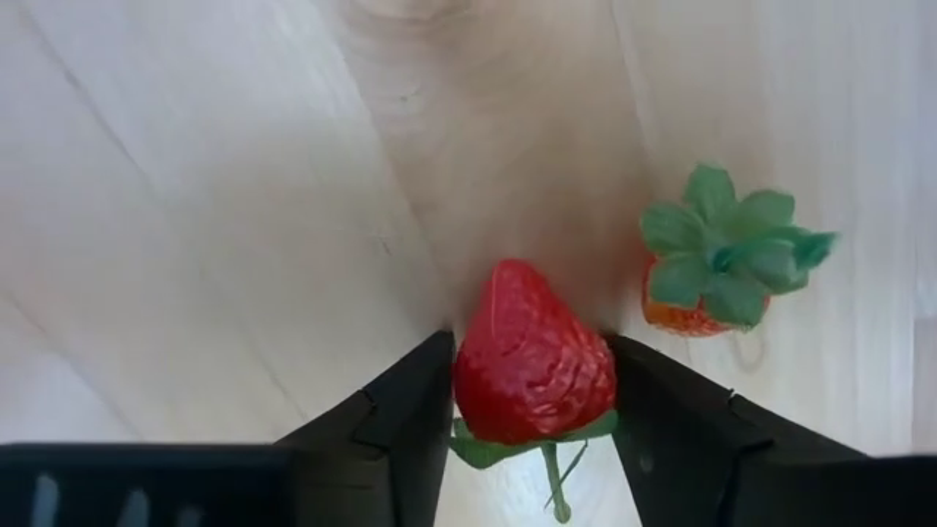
For the red strawberry, the width is 28 mm.
